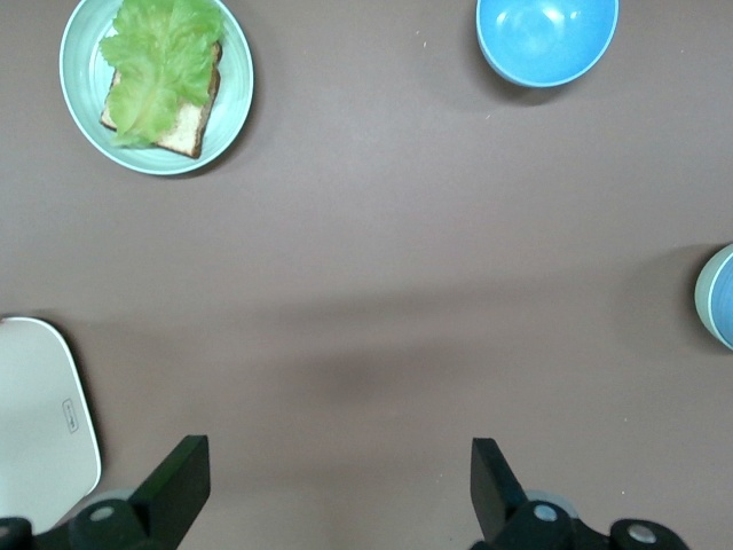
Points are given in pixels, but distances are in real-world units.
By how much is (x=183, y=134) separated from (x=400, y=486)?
48.4 centimetres

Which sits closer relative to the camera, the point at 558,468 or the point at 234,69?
the point at 234,69

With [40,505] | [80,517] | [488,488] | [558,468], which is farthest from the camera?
[558,468]

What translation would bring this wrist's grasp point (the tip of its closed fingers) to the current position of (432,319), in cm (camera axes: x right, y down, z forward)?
(8.2, -1.7, 35.0)

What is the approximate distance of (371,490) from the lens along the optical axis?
0.556 metres

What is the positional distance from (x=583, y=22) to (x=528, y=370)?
0.377 metres

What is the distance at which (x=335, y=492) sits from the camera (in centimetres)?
55.7

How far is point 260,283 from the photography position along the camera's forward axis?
511 mm

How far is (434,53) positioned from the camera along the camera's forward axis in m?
0.467

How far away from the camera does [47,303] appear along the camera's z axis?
0.518m

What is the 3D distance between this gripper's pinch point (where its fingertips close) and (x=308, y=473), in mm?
434

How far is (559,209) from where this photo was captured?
493mm

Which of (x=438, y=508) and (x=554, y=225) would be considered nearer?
(x=554, y=225)

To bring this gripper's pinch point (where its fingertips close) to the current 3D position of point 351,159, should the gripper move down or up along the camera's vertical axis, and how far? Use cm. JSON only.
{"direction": "up", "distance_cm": 19.4}

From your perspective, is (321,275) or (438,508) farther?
(438,508)

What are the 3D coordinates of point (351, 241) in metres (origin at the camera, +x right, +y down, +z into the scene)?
(-0.021, -0.044, 0.500)

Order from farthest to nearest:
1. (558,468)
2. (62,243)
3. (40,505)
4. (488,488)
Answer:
(558,468), (62,243), (40,505), (488,488)

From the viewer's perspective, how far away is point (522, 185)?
48.9cm

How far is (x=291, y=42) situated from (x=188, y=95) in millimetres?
121

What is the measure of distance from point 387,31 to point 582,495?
595 mm

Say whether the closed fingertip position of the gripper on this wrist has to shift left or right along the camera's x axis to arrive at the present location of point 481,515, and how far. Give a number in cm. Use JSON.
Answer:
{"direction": "right", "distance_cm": 4.4}

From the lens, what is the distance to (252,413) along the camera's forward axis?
539 mm

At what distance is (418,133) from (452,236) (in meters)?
0.119

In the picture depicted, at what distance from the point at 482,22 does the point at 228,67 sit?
0.267m

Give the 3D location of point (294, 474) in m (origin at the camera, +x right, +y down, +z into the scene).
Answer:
(-0.094, 0.244, 0.553)

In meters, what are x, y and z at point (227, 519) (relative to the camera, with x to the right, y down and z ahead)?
(-0.183, 0.308, 0.566)

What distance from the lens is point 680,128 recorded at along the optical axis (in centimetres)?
47.8
